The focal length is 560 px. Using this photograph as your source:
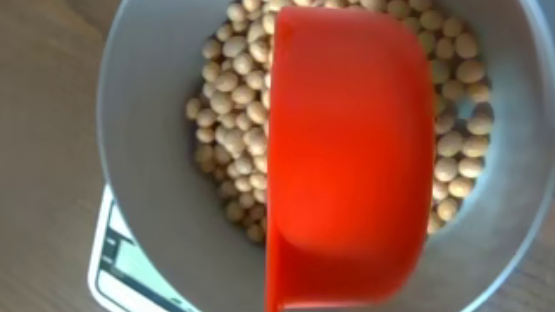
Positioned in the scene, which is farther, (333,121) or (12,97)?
(12,97)

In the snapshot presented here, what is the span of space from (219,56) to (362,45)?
0.270ft

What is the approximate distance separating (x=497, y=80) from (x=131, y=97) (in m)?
0.104

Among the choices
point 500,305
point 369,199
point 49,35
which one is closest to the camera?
point 369,199

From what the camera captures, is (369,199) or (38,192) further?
(38,192)

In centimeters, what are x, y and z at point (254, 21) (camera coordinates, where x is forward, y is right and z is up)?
(17.6, -0.7, 4.1)

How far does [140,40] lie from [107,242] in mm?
118

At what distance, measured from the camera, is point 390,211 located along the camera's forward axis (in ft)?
0.333

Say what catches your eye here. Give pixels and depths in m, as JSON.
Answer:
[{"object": "bowl", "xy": [126, 102], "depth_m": 0.166}, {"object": "scoop", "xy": [350, 156], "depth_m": 0.100}]

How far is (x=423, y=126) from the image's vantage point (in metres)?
0.105

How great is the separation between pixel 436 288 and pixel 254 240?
6.5 centimetres

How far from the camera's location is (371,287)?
10.5 centimetres

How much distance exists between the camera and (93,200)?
27.2 centimetres

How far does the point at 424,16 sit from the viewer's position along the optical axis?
16.1 cm

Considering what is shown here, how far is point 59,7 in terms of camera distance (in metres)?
0.263

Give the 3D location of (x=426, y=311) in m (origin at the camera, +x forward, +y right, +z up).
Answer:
(0.139, 0.037, -0.039)

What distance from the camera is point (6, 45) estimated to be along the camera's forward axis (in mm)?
278

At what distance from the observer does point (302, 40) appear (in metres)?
0.108
